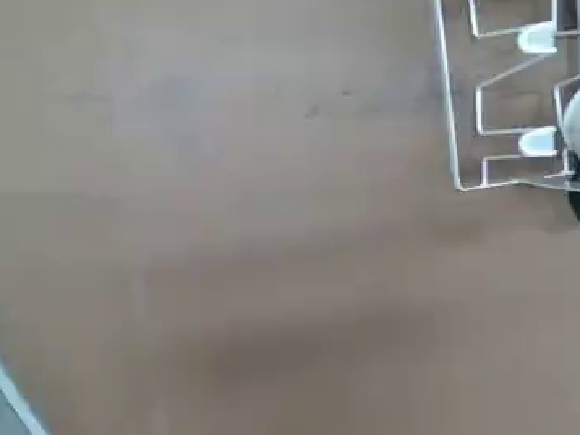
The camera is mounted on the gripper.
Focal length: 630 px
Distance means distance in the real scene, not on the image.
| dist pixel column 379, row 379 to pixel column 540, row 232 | 211 mm. |
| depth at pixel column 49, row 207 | 578 mm. |
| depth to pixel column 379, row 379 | 616 mm. |
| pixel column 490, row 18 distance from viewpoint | 578 mm. |
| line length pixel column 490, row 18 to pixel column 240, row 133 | 246 mm. |
